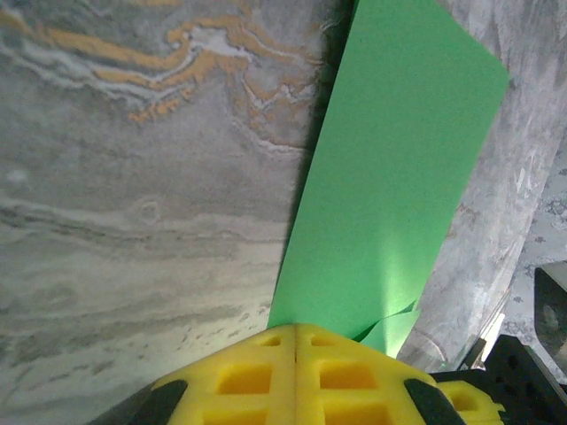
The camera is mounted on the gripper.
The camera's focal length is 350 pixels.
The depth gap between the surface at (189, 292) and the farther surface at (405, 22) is two centimetres.
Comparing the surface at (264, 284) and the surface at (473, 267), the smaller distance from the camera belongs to the surface at (264, 284).
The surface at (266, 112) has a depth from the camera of six centimetres.
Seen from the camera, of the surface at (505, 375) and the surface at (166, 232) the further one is the surface at (505, 375).
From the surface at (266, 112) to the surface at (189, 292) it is four centimetres.
